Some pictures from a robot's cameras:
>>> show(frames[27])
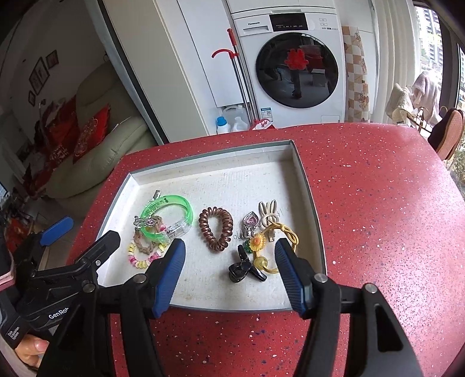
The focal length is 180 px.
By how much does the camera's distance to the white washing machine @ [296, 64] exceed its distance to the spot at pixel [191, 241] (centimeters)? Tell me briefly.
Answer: Around 61.7 cm deeper.
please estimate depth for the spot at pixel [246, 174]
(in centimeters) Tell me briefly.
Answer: 27.2 cm or so.
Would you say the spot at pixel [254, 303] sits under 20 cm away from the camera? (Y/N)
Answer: Y
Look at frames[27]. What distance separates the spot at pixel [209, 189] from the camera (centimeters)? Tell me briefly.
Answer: 26.9 cm, roughly.
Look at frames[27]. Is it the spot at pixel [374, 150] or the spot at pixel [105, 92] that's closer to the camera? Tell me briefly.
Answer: The spot at pixel [374, 150].
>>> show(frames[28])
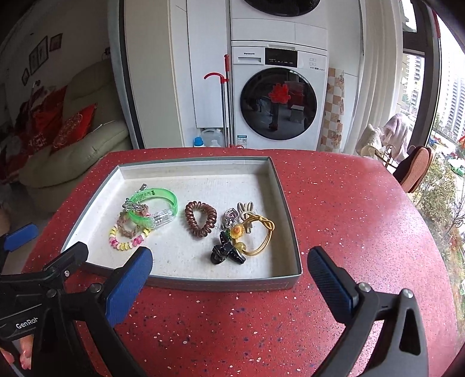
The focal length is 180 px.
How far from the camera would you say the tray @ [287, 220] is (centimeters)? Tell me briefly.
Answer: Looks like 20.7 cm.
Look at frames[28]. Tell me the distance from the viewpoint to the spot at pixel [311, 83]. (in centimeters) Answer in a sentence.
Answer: The camera is 93.6 cm from the spot at pixel [311, 83].
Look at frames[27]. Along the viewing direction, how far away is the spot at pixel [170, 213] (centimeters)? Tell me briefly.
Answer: Around 25.6 cm.
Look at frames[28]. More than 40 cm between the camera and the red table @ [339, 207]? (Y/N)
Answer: N
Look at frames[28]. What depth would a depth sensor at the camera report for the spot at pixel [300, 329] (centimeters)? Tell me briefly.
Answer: 13.1 cm or so.
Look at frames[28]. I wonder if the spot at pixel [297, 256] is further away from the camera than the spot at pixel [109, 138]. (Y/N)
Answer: N
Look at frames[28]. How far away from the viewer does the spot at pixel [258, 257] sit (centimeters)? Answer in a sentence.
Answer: The spot at pixel [258, 257] sits about 19.8 cm away.
